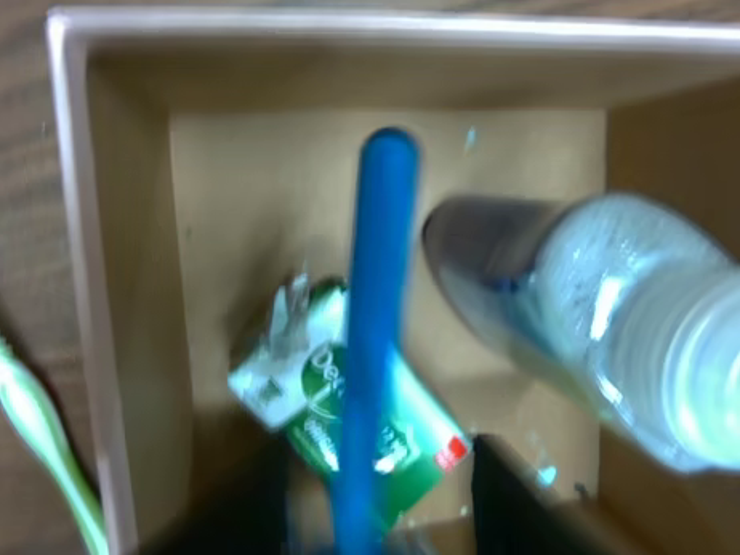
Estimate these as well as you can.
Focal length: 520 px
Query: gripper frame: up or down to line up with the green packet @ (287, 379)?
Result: Down.
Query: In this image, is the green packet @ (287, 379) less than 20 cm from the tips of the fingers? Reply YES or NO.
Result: YES.
